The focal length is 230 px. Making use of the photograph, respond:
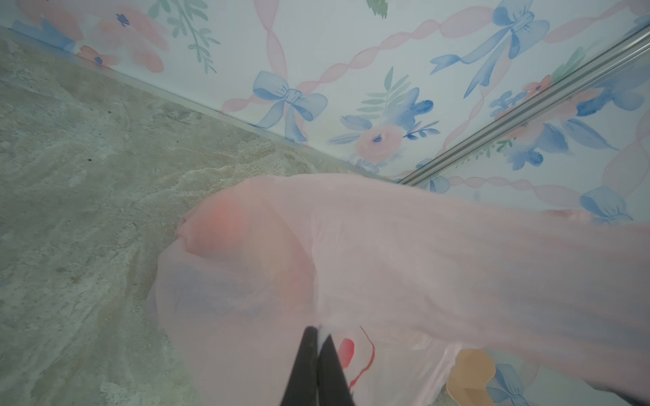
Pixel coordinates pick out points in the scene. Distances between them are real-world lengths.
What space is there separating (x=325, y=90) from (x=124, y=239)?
0.37 m

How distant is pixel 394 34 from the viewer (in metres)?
0.36

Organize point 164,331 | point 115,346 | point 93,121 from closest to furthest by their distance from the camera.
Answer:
1. point 115,346
2. point 164,331
3. point 93,121

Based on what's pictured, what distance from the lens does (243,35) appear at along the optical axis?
0.32 m

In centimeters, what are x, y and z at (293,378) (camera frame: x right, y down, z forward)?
(-0.8, 4.5, 6.4)

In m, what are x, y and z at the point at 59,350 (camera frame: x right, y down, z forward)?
(-0.216, 0.110, 0.187)

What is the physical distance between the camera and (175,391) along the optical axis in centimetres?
22.1

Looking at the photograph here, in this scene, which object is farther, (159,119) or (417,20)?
(417,20)

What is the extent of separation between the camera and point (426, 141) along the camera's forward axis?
627mm

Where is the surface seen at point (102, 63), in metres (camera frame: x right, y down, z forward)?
(-0.299, -0.187, 0.312)

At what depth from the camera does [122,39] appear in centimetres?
29.6

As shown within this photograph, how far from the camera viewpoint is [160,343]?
8.98 inches

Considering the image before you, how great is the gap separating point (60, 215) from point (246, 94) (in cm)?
29.2

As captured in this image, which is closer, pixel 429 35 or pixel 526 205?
pixel 429 35

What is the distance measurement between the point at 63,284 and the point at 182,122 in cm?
23.2

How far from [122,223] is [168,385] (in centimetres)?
16.3

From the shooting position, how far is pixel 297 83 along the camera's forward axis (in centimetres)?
40.2

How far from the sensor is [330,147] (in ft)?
1.86

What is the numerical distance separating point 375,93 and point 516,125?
0.41m

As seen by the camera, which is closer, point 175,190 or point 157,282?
point 157,282

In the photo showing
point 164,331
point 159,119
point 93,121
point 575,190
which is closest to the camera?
point 164,331

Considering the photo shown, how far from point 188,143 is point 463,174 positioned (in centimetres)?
70.1

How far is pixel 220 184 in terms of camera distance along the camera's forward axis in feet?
1.12
